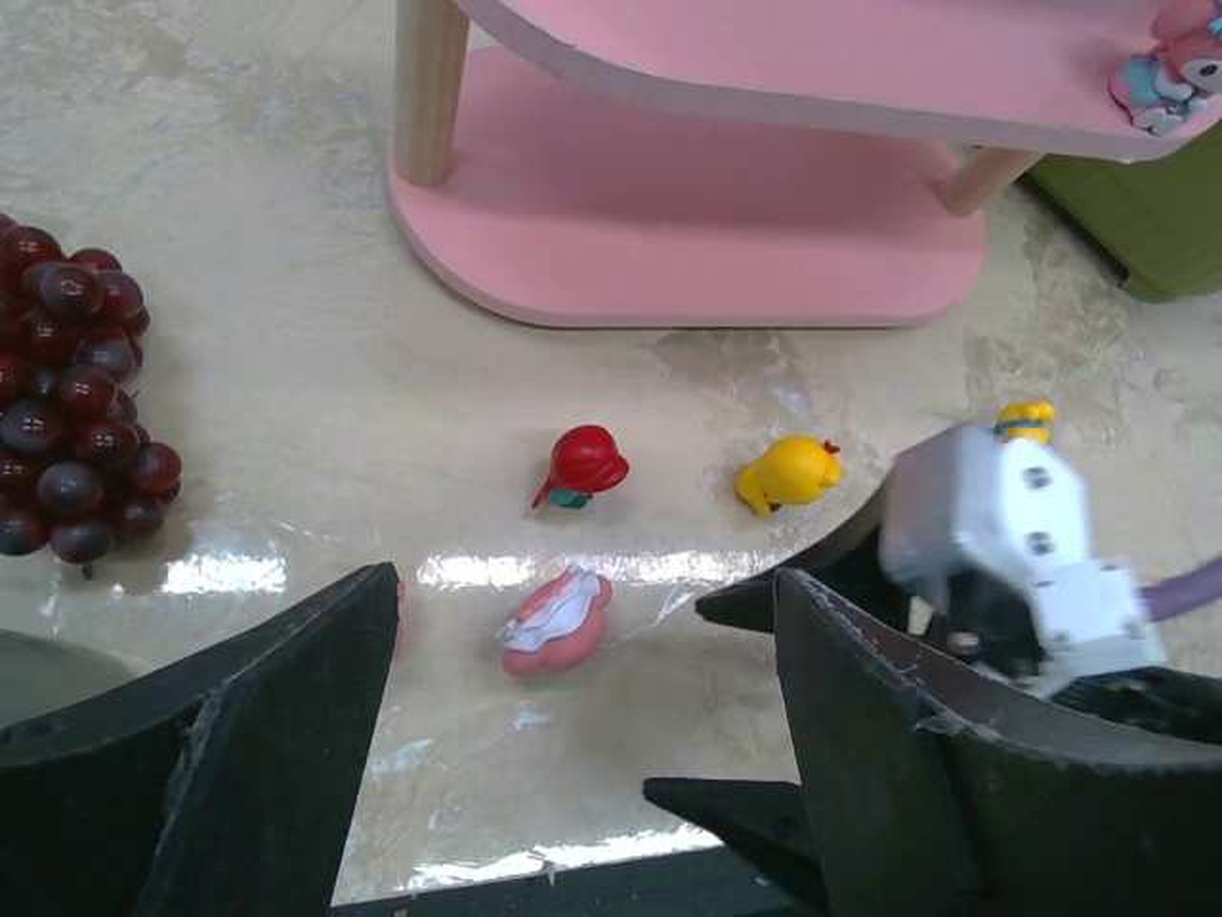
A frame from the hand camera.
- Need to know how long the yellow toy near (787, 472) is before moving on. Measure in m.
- 0.058 m.
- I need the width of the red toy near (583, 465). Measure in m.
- 0.032 m.
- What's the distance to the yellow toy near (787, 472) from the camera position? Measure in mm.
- 385 mm.
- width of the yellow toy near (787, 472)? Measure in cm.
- 3.5 cm.
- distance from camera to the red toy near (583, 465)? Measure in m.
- 0.350 m.
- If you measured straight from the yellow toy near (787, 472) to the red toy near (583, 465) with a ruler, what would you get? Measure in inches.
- 4.3 in.
